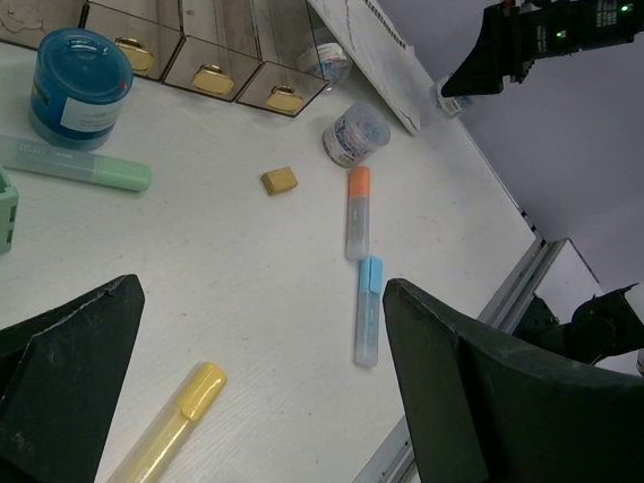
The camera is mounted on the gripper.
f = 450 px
If this photo were placed immediately to the left of another photo, would the blue-lidded jar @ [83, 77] be closer to the join than to this photo's outer edge?
no

If only the left half of the picture were blacked out, would the blue-lidded jar be mostly blacked out too?
yes

